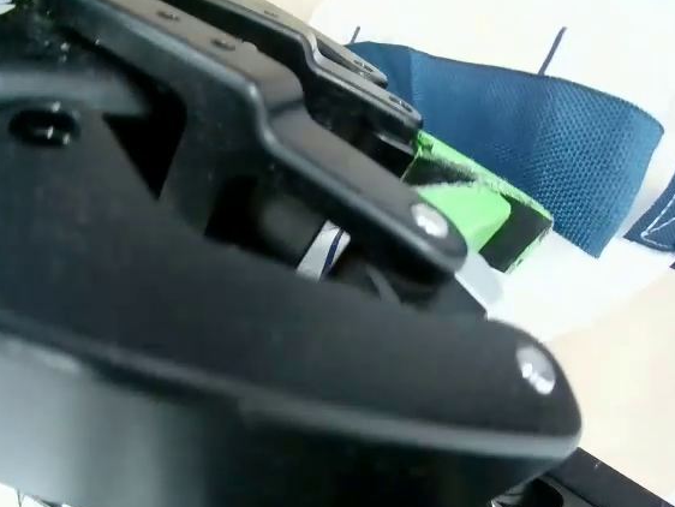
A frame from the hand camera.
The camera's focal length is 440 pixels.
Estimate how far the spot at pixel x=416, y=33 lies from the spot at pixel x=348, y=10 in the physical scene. 5.6 centimetres
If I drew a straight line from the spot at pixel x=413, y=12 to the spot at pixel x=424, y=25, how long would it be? 1.4 centimetres
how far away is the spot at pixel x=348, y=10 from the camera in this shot 31.3 centimetres
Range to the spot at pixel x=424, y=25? 30.5 centimetres
